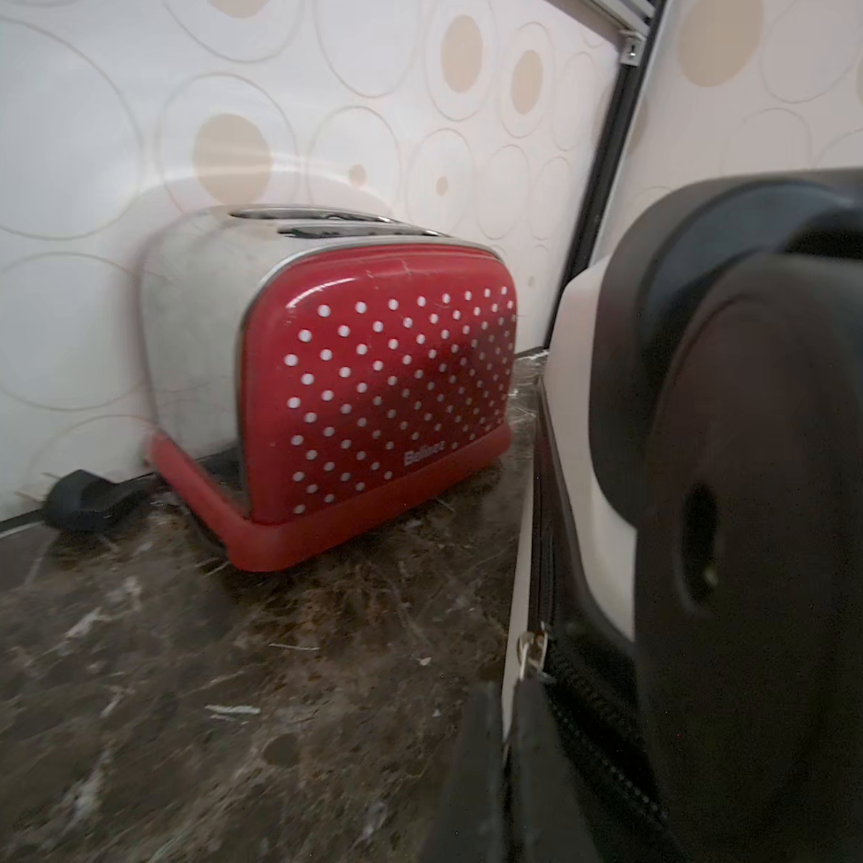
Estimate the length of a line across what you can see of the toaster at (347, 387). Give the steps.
Actual size ≈ 27.5 cm
Opposite edges: (151, 390), (509, 385)
Size in pixels = sqrt((509 - 151)^2 + (390 - 385)^2) = 358 px
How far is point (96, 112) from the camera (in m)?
0.290
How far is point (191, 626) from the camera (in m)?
0.281
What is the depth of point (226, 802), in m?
0.220
